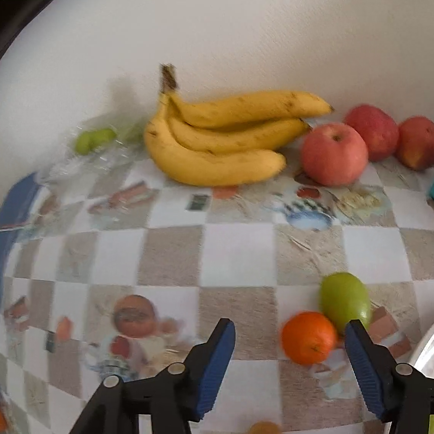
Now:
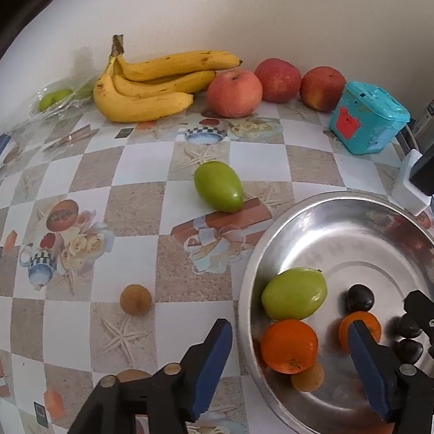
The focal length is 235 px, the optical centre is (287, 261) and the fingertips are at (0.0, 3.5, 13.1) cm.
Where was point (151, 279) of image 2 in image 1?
[276, 409]
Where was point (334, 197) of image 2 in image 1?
out of view
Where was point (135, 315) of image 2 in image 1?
out of view
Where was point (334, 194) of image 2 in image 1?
out of view
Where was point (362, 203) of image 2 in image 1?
out of view
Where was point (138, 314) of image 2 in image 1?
out of view
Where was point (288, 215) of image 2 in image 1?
[428, 338]
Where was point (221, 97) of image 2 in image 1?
[321, 162]
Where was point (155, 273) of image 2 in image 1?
[280, 403]
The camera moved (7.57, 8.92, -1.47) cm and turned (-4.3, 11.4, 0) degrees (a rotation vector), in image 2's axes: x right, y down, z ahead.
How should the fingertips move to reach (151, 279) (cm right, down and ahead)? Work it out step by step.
Same point in image 1: (276, 409)
Lens distortion: too large to triangulate
Depth by eye ≈ 17.6 cm
Right of the camera ≈ -11.6 cm
Down from the camera ≈ 1.6 cm
From the fingertips = (right, down, depth) - fingertips = (-11.6, 1.6, 17.6) - (0.0, 3.5, 13.1) = (-11.6, -1.9, 4.5) cm
Between the fingers? no
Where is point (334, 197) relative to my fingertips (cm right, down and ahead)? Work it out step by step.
Same point in image 1: out of view, so can't triangulate
Depth by eye ≈ 21.3 cm
Right of the camera ≈ 4.5 cm
Down from the camera ≈ -6.0 cm
From the fingertips = (right, down, depth) - fingertips = (4.5, -6.0, 21.3) - (0.0, 3.5, 13.1) = (4.5, -9.5, 8.2) cm
Between the fingers? no
